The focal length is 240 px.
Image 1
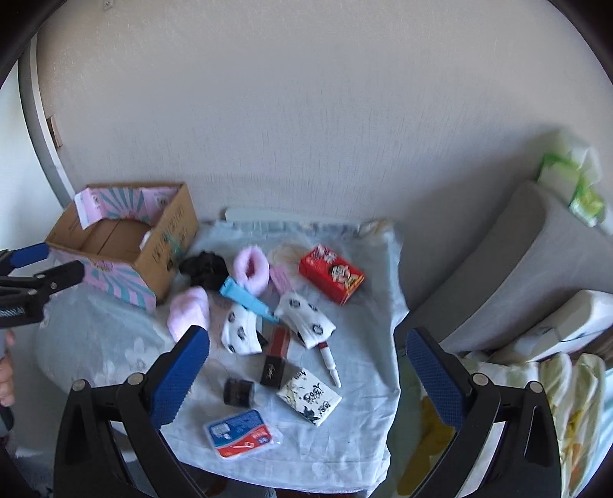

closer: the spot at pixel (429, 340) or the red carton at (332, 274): The spot at pixel (429, 340).
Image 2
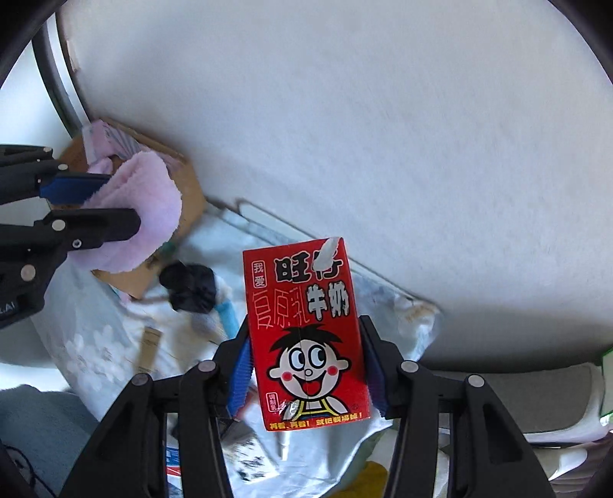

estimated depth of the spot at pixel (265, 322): 93 mm.
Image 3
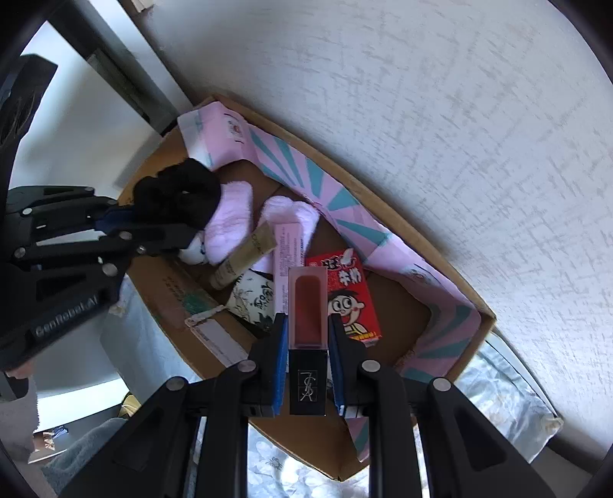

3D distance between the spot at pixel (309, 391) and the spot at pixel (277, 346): 26 mm.
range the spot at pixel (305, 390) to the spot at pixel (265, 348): 27 mm.
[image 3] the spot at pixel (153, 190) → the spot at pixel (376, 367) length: 189 mm.
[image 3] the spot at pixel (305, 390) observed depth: 87 mm.
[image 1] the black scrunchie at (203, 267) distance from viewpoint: 337 mm.
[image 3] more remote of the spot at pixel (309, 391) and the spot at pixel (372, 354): The spot at pixel (372, 354).
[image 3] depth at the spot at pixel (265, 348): 83 mm.
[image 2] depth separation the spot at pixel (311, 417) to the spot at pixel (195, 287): 180 mm.
